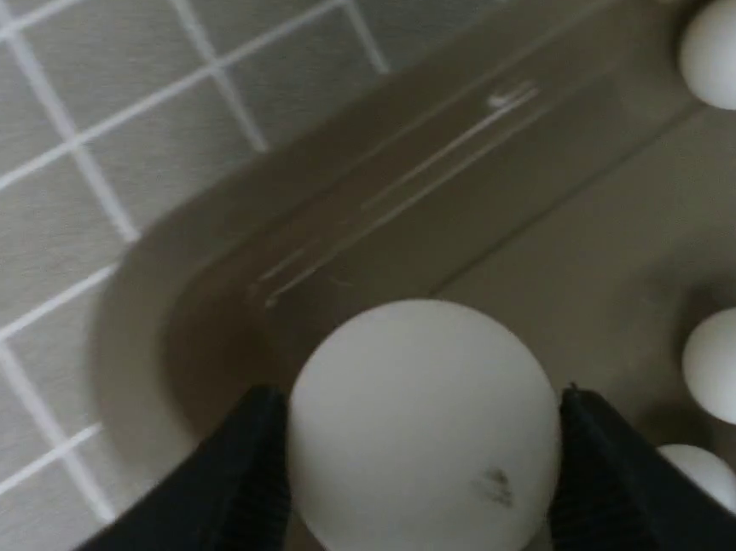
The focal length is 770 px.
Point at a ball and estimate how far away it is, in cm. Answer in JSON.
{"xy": [425, 421], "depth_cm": 10.0}
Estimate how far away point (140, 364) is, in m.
0.147
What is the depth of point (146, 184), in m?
0.235
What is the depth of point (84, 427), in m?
0.230
